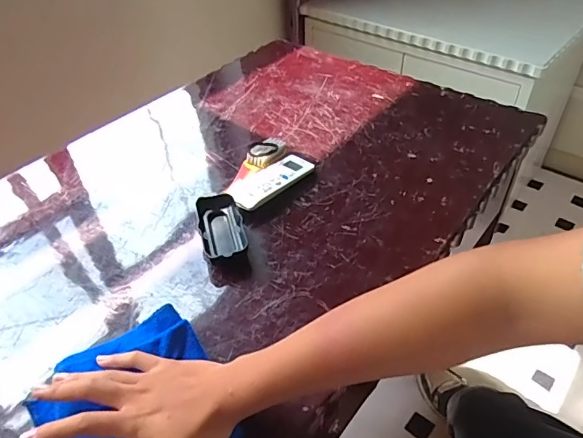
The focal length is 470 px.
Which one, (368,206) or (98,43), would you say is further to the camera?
(98,43)

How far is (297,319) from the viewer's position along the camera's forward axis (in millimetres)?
501

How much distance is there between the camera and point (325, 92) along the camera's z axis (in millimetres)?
855

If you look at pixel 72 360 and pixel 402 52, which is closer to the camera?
pixel 72 360

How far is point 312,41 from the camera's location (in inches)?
61.02

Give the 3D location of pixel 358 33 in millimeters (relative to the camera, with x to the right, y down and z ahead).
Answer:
(201, -551, 1395)

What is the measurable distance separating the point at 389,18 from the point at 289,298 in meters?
1.737

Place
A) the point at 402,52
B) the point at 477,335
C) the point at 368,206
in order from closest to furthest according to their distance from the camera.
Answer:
the point at 477,335 → the point at 368,206 → the point at 402,52

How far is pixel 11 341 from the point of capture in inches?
19.43

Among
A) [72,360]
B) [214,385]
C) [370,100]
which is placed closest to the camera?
[214,385]

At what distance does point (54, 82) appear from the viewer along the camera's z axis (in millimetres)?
1312

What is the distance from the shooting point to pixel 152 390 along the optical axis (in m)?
0.401

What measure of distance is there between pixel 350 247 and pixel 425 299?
259 millimetres

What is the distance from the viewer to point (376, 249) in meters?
0.572

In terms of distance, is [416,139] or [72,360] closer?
[72,360]

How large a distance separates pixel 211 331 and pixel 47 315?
18.4 centimetres

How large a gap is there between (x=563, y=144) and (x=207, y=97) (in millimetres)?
1504

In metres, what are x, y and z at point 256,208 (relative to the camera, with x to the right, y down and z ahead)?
(-0.046, -0.013, 0.607)

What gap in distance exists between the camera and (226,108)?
0.831 m

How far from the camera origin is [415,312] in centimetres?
32.0

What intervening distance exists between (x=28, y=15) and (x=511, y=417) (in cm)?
134.9

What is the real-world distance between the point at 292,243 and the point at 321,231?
42 millimetres

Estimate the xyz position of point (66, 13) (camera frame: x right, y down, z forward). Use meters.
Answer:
(-0.566, -0.515, 1.179)
